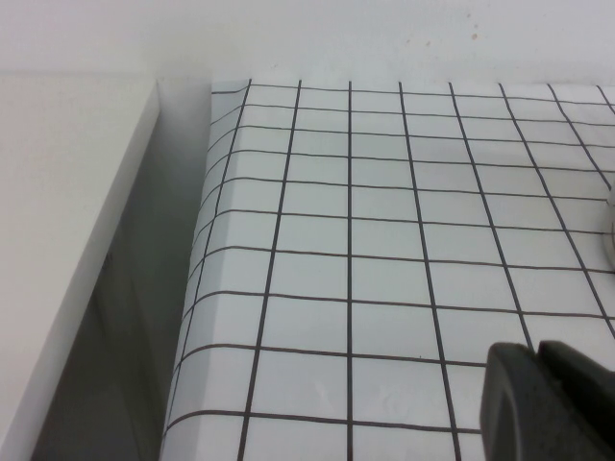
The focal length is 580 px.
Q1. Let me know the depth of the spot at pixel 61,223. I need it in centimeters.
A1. 37.5 centimeters

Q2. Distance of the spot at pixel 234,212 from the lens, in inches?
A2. 15.4 inches

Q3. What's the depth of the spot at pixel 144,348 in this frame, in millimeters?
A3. 677 millimeters

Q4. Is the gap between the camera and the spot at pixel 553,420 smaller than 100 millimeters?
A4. yes

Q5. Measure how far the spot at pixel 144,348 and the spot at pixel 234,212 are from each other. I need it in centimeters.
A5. 34.9 centimeters

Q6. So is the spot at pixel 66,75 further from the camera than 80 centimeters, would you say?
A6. no

